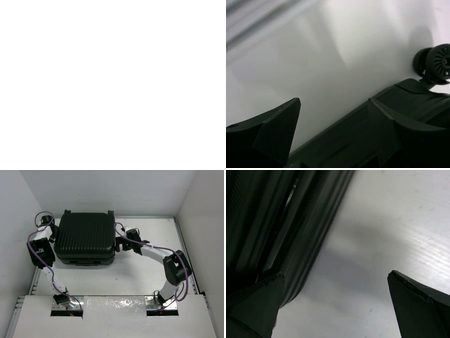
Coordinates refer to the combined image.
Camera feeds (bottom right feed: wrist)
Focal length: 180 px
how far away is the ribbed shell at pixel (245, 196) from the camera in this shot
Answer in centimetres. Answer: 10.2 cm
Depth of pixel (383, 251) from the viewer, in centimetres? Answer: 22.7 cm
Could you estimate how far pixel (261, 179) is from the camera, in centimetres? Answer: 10.3 cm
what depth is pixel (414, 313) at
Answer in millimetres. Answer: 100 mm
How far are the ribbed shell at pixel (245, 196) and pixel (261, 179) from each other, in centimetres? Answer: 1.4 cm
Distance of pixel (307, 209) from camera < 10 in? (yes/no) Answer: yes
